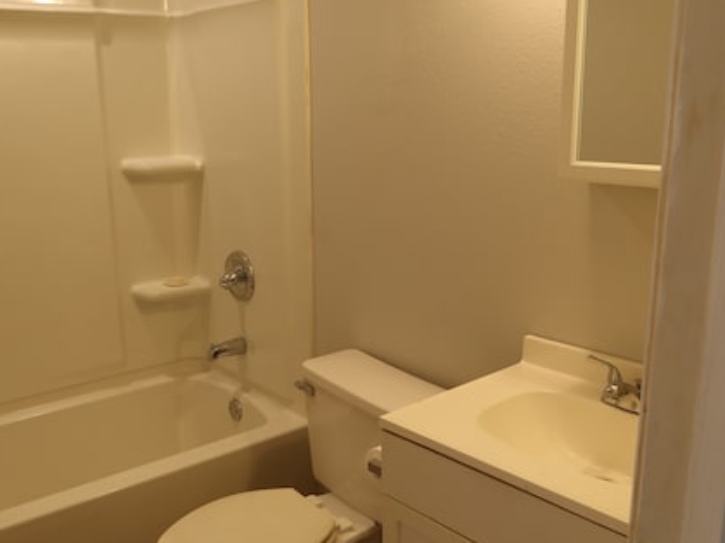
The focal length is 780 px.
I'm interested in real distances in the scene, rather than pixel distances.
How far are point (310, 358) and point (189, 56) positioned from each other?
1131 mm

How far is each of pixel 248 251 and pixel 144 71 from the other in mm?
726

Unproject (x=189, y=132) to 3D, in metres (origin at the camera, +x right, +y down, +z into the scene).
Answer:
(-0.60, -0.49, 2.72)

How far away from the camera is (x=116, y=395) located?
270 centimetres

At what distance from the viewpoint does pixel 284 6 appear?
2.23 metres

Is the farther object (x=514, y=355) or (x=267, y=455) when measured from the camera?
(x=267, y=455)

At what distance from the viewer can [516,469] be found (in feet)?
4.26

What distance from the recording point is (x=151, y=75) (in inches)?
106

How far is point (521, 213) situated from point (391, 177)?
1.34ft

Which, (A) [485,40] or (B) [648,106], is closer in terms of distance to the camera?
(B) [648,106]

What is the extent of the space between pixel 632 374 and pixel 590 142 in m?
0.46

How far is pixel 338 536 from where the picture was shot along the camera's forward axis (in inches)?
74.5

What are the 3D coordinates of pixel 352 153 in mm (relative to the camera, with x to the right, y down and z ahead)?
(-29, -318, 2121)

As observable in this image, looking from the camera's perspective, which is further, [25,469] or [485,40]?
[25,469]

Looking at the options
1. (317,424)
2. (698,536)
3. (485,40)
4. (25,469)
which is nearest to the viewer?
(698,536)

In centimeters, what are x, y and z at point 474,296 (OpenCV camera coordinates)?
(26, 6, 187)

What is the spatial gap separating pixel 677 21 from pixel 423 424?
1.00m

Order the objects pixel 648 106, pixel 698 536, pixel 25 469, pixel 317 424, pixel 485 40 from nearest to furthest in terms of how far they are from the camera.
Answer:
pixel 698 536
pixel 648 106
pixel 485 40
pixel 317 424
pixel 25 469

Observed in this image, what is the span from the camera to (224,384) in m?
2.75

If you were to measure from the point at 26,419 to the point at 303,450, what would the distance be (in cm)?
93

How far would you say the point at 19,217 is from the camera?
2453 mm

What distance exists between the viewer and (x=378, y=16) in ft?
6.44

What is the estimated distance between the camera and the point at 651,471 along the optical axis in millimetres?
657
